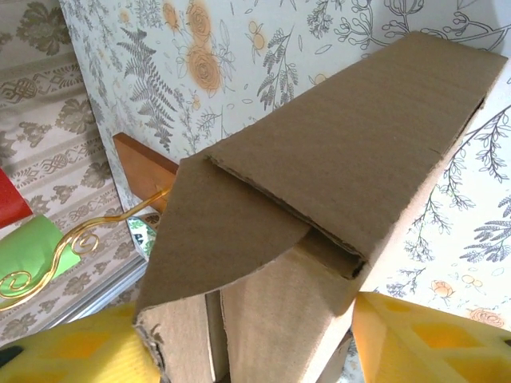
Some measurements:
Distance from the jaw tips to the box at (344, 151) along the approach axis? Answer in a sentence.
Depth-wise, along the approach, the box at (344, 151) lies in front of the fingers by 2.1 cm.
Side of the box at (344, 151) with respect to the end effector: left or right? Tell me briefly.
The box at (344, 151) is positioned to the gripper's right.
